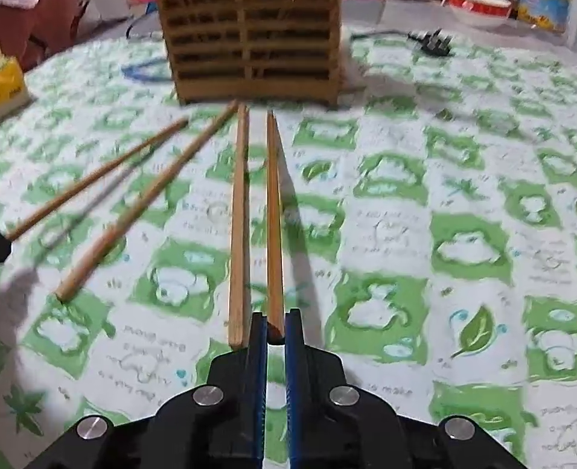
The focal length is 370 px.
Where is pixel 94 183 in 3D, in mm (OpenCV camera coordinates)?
(-133, -35, 230)

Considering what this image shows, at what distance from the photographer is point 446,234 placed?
0.596ft

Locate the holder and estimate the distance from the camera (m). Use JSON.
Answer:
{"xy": [253, 24], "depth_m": 0.248}

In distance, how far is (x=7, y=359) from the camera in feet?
0.446

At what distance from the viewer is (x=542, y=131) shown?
0.254 meters

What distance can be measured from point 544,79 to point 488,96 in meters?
0.143

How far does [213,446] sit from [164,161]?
213mm

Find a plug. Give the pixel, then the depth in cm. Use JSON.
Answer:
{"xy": [434, 42], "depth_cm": 37.3}

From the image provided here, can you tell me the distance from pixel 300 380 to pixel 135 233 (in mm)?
145

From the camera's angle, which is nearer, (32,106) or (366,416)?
(366,416)

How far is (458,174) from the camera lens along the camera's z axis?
216 mm

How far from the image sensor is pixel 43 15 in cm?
132.5

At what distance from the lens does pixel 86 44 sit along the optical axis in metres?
0.574

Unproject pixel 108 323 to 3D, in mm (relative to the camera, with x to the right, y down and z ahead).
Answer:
(-83, 42, 155)

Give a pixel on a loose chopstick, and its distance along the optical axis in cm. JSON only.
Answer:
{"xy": [239, 229], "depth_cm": 19.1}

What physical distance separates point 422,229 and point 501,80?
271 millimetres

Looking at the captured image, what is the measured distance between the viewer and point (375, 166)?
22.5 cm

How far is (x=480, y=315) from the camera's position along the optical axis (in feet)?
0.481

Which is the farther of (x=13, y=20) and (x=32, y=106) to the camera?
(x=13, y=20)

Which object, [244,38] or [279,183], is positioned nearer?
[279,183]
